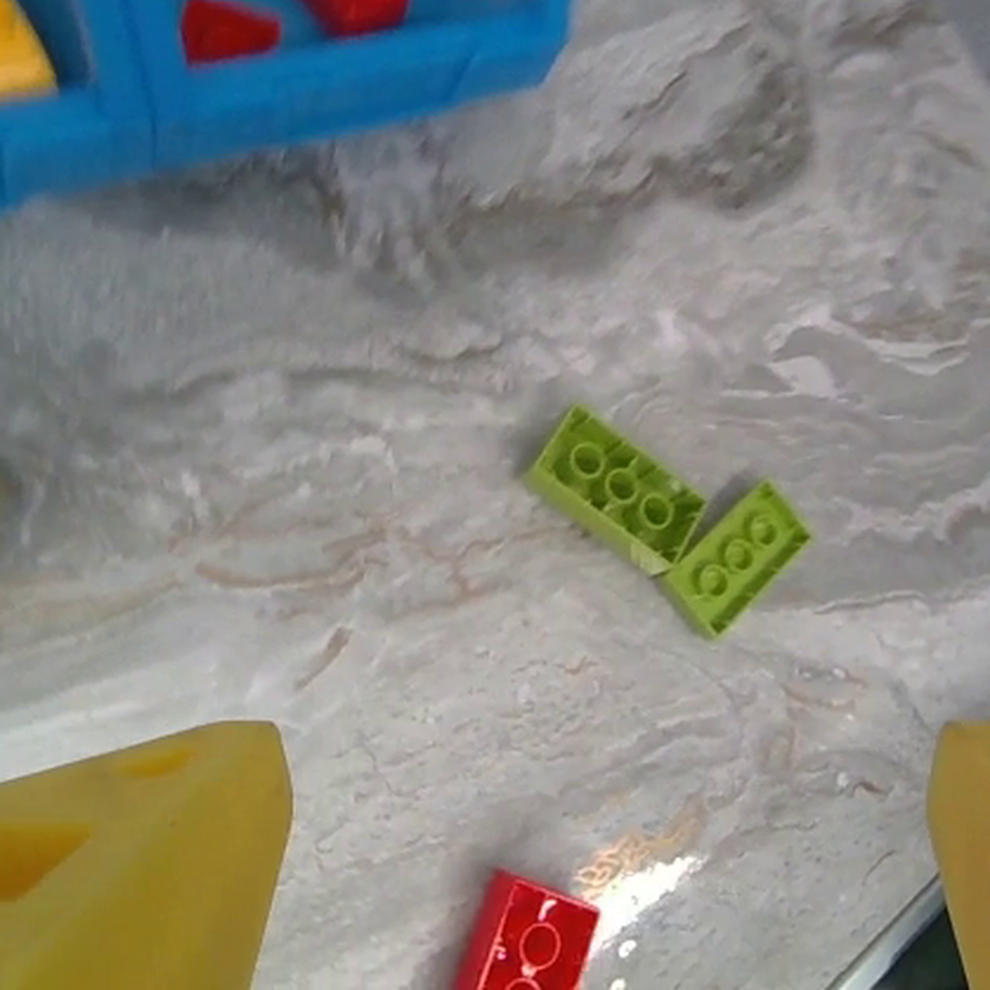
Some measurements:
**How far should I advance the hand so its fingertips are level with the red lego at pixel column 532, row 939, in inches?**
4.7 in

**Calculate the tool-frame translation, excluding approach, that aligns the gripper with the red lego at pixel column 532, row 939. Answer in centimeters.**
2.2 cm left; 19.4 cm down

